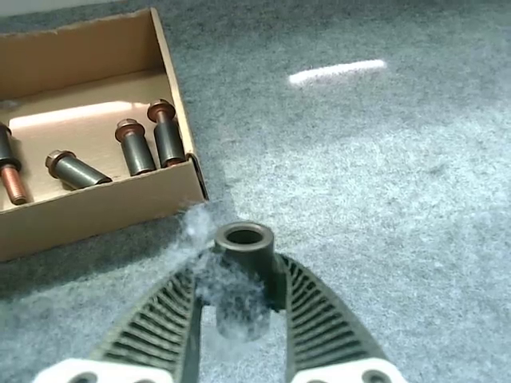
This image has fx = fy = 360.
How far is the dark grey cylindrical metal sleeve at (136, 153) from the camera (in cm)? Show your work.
Real size ≈ 1.6 cm
Endpoints: (125, 157), (148, 149)
Apparent size = √((148 − 125)² + (157 − 149)²) = 24 px
Distance = focal length × real size ÷ apparent size = 360 × 1.6 ÷ 24 = 24.0 cm
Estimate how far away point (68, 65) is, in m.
0.288
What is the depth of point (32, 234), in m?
0.208
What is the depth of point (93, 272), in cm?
21.7
